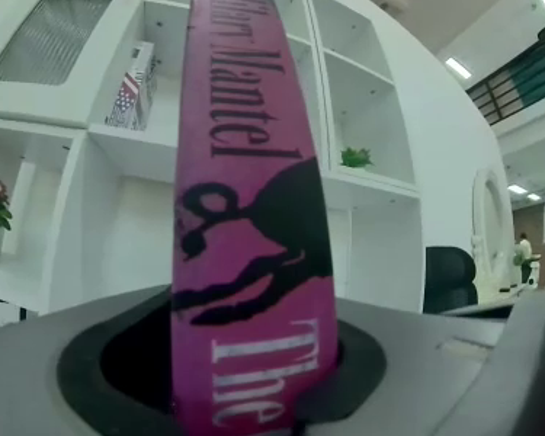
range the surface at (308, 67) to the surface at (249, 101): 471 mm
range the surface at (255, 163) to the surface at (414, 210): 570 mm
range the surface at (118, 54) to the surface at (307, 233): 413 mm
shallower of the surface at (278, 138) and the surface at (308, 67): the surface at (278, 138)
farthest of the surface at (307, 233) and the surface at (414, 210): the surface at (414, 210)
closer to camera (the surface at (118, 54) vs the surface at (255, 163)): the surface at (255, 163)
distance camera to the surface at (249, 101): 74 mm
